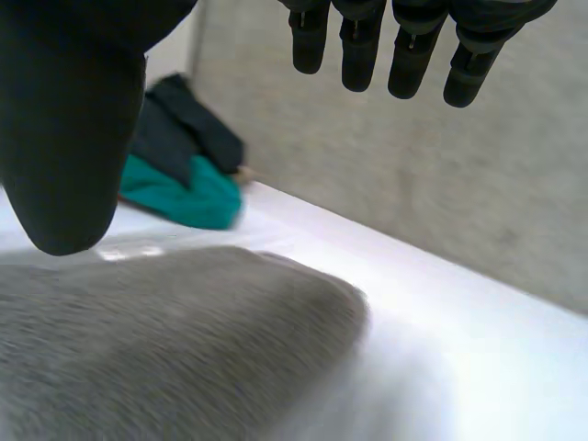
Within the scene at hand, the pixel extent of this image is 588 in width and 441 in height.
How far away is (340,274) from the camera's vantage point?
1.405 ft

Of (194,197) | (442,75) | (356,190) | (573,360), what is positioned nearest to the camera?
(573,360)

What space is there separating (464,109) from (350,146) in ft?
0.668

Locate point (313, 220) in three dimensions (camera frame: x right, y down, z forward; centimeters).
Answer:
(4.0, 0.4, 63.1)

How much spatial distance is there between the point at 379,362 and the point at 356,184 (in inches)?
17.58

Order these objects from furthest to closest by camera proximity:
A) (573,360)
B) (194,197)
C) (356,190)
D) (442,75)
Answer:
(356,190) > (442,75) > (194,197) > (573,360)

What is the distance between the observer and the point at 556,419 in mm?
269

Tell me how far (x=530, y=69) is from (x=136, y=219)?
57.6 centimetres

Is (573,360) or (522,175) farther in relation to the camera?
(522,175)

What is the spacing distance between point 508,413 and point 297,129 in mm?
608

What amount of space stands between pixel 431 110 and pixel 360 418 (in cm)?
51.6

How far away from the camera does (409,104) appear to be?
617 millimetres

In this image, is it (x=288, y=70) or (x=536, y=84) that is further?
(x=288, y=70)

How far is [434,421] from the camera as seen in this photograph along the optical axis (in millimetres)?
237

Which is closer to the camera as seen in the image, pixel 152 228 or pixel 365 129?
pixel 152 228

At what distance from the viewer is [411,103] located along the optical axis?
615mm

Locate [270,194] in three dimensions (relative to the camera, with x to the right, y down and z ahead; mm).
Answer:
(-41, -47, 739)

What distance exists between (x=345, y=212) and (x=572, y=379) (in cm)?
43.7

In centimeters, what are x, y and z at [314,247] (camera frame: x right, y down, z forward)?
(3.2, 4.1, 49.1)

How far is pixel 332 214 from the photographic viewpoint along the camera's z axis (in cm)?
70.5

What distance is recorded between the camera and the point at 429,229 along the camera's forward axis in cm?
62.0

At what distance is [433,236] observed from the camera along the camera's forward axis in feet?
2.023

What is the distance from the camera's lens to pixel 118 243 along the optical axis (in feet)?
1.202
